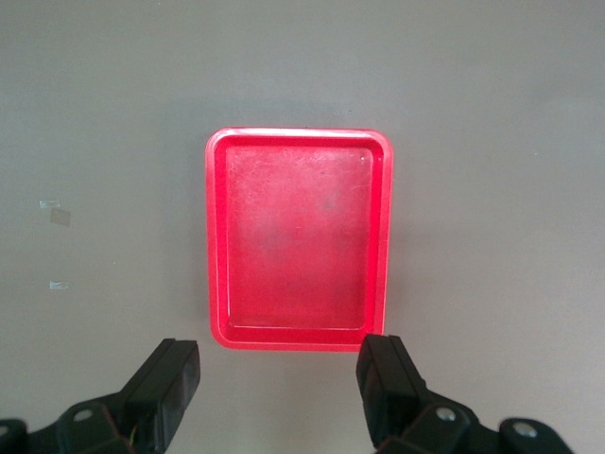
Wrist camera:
<question>depth from camera for the spot at pixel column 384, row 44</question>
<answer>514mm</answer>
<question>For this image, determine the depth of the spot at pixel column 261, row 396.</question>
<answer>610mm</answer>
<question>Depth reading at the spot at pixel column 304, row 185?</question>
<answer>549mm</answer>
<question>How much is the distance from the spot at pixel column 304, row 185 to the spot at pixel column 357, row 167?</question>
<answer>83mm</answer>
<question>Estimate the distance from the camera to the spot at pixel column 279, row 123.</question>
<answer>535mm</answer>
<question>Need depth of the spot at pixel column 357, row 167 from the camera.</question>
<answer>542mm</answer>
<question>Along the viewing direction, how far away is the spot at pixel column 516, row 131?</question>
<answer>530mm</answer>
<question>What is the true 3D distance from the spot at pixel column 461, row 333 to the spot at pixel column 384, row 44?</question>
<answer>455mm</answer>
